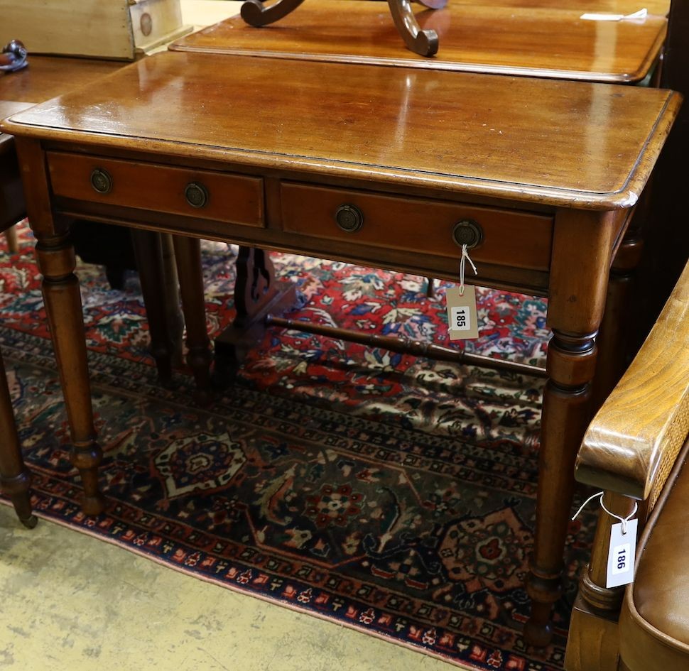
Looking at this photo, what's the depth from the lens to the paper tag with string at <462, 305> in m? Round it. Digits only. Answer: 1.9
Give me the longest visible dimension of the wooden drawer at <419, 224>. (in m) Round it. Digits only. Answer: 0.4
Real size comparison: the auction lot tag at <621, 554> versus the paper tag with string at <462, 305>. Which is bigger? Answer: paper tag with string
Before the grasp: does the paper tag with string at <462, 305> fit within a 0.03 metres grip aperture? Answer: nope
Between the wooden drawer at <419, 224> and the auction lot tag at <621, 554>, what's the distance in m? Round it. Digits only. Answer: 0.5
